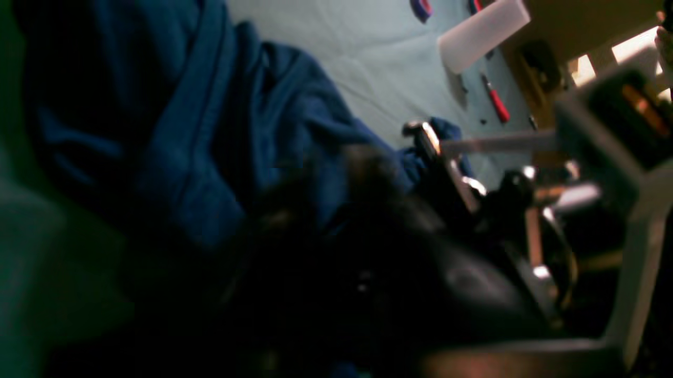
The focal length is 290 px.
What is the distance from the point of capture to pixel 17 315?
0.335 ft

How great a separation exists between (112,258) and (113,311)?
0.074ft

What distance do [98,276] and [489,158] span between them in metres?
0.470

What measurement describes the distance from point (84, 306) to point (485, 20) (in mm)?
555

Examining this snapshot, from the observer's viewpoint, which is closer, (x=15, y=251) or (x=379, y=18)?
(x=15, y=251)

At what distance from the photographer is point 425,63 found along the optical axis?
390mm

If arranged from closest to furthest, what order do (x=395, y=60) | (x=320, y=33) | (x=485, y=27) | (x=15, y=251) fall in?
(x=15, y=251), (x=320, y=33), (x=395, y=60), (x=485, y=27)

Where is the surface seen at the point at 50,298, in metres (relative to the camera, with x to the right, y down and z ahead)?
(-0.114, 0.042, 0.109)

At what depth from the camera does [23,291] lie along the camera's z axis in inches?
4.12

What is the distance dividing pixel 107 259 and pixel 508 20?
0.561m

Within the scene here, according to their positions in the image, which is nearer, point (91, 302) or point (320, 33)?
point (91, 302)

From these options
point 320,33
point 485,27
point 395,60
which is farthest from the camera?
point 485,27

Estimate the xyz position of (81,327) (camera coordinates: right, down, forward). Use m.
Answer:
(-0.104, 0.054, 0.112)

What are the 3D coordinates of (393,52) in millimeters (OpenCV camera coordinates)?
(60, -166, 339)

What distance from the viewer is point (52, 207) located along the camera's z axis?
116mm

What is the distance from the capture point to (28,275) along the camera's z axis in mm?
106

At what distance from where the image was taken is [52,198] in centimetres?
11.6

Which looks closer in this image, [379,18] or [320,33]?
[320,33]

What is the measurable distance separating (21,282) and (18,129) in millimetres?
62

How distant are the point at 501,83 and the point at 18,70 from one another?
2.395ft

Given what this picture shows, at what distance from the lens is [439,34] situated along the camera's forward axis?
1.494 ft

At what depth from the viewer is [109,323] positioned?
0.118 m

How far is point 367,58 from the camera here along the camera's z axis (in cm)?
29.9
